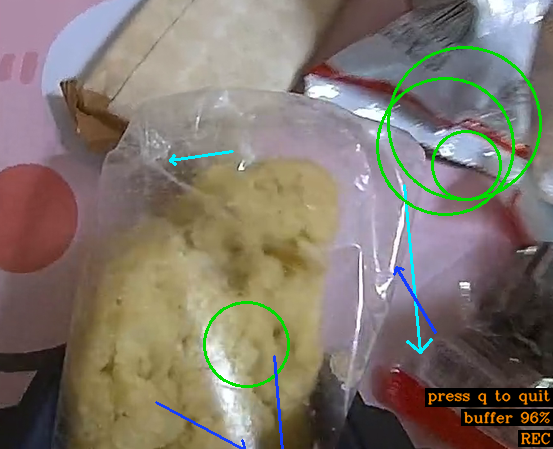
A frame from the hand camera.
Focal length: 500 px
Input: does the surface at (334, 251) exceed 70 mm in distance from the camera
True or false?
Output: True
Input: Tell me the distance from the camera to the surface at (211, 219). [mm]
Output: 97 mm
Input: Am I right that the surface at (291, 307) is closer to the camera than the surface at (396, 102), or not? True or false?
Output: True
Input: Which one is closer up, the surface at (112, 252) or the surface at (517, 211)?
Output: The surface at (112, 252)
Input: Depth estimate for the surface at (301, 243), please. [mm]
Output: 98 mm
